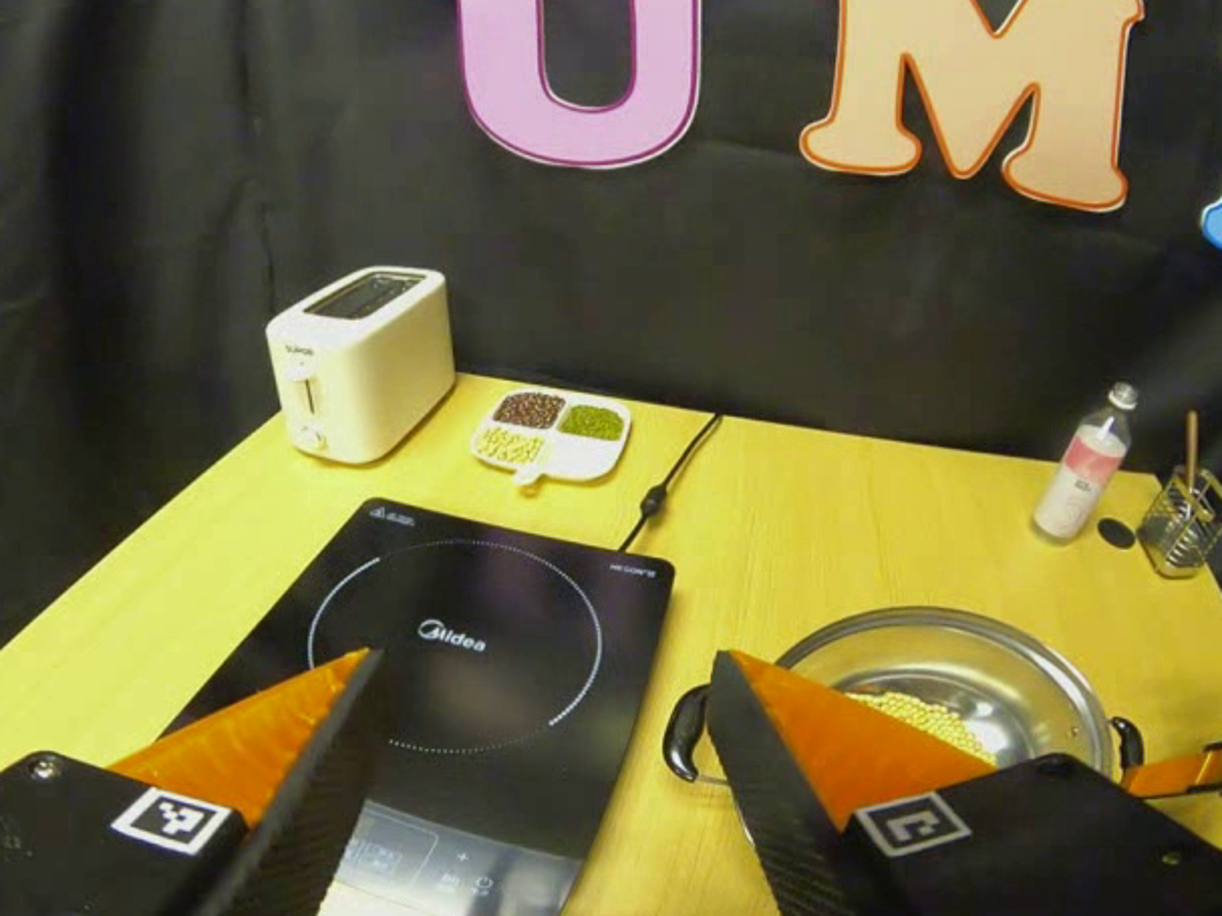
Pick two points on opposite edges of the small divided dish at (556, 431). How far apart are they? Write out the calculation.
Physical span ≈ 15.7 cm
Edge pixels: (474, 435), (627, 435)
Span in the image = 627 - 474 = 153 px
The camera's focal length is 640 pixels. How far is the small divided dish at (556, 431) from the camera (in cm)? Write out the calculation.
Depth = focal length × physical span / span in the image = 640 × 15.7 / 153 = 65.7 cm
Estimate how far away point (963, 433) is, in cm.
61.6
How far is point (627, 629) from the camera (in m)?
0.396
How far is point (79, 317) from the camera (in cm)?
60.6
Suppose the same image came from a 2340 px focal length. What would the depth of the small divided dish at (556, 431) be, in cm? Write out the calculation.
Depth = focal length × physical span / span in the image = 2340 × 15.7 / 153 = 240.1 cm
